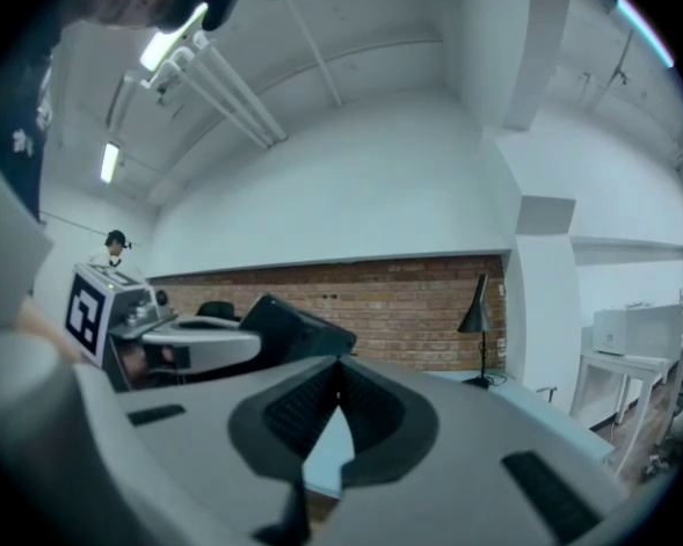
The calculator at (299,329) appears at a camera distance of 16.0 cm.
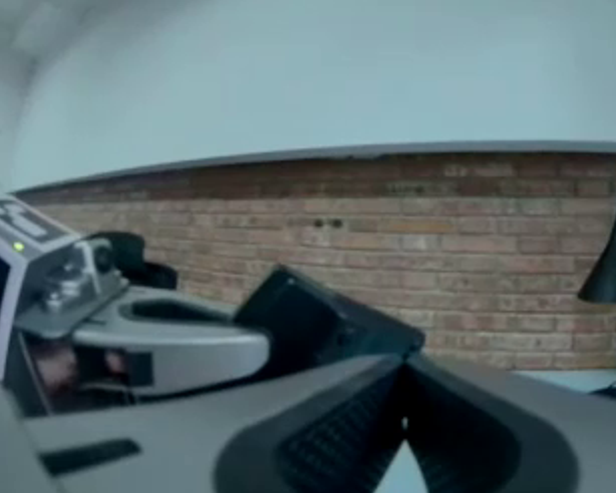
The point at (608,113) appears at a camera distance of 46.6 cm.
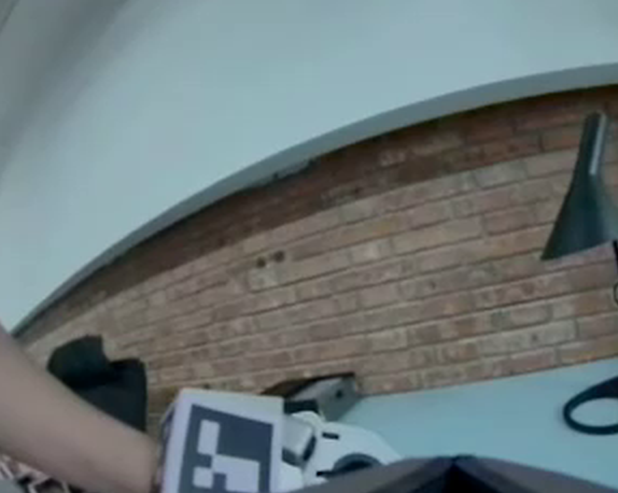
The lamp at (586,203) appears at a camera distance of 35.1 cm.
